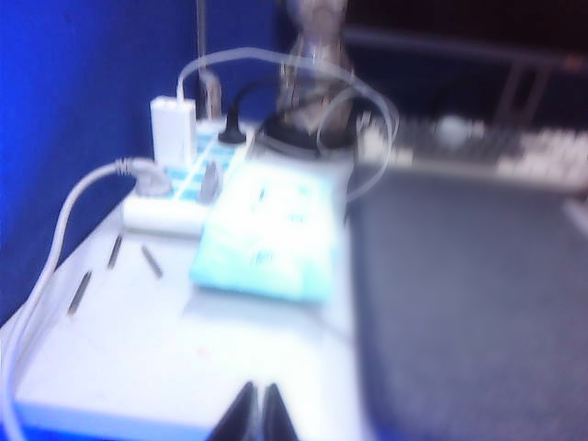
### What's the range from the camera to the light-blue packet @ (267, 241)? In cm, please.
About 34.2 cm

